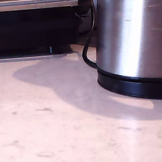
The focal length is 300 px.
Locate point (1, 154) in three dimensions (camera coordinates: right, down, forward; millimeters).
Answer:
(-55, 51, 203)

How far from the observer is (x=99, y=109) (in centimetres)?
27.1

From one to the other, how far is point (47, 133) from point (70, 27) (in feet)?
1.114

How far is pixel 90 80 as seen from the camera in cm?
36.4

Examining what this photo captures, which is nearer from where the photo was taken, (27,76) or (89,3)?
(27,76)

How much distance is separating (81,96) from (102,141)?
0.104 meters

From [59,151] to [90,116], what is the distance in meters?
0.062

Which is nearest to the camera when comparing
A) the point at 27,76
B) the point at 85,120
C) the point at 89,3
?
the point at 85,120

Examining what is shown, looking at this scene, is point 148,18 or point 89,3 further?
point 89,3

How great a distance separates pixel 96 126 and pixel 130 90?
0.077m

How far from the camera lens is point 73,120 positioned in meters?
0.248

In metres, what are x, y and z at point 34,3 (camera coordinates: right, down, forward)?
(-0.070, -0.115, 0.468)

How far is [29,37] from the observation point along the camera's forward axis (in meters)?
0.520

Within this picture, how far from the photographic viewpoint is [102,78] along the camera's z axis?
1.081ft

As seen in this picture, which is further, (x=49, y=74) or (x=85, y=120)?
(x=49, y=74)

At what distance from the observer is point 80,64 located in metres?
0.447

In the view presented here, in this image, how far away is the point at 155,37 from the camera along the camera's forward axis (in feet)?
0.894

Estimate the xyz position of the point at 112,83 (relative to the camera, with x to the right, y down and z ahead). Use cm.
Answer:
(3.1, 0.3, 31.3)

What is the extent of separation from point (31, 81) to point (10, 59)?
160mm

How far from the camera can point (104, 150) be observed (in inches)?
7.84

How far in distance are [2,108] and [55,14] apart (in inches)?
10.51

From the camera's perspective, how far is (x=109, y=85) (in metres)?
0.318

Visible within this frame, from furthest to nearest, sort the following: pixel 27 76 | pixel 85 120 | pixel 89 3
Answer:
pixel 89 3
pixel 27 76
pixel 85 120
